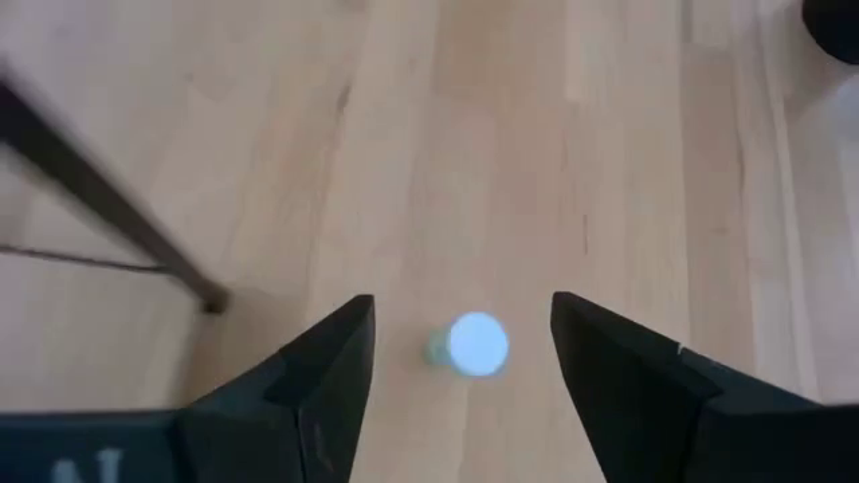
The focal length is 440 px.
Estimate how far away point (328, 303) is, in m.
0.237
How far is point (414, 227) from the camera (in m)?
0.257
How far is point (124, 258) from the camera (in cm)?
22.2
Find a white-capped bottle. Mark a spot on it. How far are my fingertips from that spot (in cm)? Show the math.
Where the fingertips would meet: pixel (470, 314), depth ≈ 10.9 cm
White-capped bottle: pixel (471, 344), depth ≈ 18.1 cm
Ahead = object depth − fingertip depth = 18.1 − 10.9 = 7.2 cm
Right of the fingertips ≈ 0.8 cm
Down from the fingertips ≈ 2.5 cm
Distance = √(ahead² + right² + down²) = √(7.2² + 0.8² + 2.5²) = 7.7 cm
